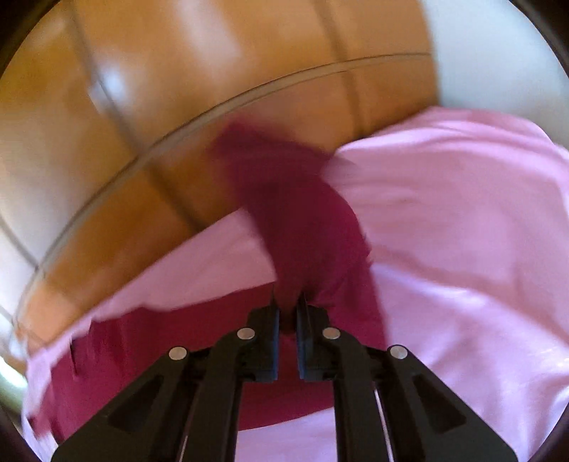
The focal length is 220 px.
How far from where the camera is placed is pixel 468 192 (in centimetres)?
21.6

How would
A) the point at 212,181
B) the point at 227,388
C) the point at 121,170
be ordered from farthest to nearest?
the point at 212,181
the point at 121,170
the point at 227,388

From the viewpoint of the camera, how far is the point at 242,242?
311mm

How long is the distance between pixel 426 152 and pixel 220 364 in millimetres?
403

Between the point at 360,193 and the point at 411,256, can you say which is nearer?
the point at 411,256

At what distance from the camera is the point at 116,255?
1.113 ft

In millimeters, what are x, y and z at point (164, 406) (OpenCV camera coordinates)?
(-36, 50, 44)

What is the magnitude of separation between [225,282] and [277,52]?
344 mm

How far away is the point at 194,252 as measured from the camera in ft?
1.115

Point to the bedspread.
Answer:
[462,249]

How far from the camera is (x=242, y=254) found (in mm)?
294

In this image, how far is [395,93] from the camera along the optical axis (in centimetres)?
36.2

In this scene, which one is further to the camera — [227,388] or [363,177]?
[363,177]

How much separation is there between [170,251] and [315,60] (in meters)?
0.436

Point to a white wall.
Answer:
(498, 53)

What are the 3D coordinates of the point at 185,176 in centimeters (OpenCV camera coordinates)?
(-16.5, -10.4, 32.6)

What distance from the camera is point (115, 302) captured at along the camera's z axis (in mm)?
336

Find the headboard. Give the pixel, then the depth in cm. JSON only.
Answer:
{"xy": [142, 142], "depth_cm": 25.6}

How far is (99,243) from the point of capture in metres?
0.308

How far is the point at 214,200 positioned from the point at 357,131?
32.0 centimetres
